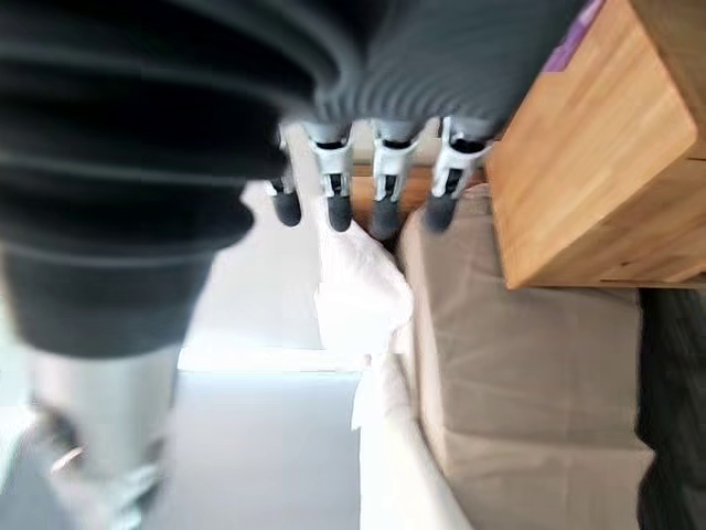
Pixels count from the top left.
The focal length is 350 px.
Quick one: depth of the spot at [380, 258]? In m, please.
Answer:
0.879 metres from the camera.
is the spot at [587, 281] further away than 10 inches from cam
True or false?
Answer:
True.
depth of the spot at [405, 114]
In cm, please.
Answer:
Approximately 8.2 centimetres.
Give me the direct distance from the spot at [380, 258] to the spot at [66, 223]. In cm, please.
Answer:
Straight line: 83.5 centimetres.
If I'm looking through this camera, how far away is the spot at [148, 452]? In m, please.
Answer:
Looks like 0.153 metres.
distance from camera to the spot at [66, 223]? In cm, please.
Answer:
Approximately 6.0 centimetres.
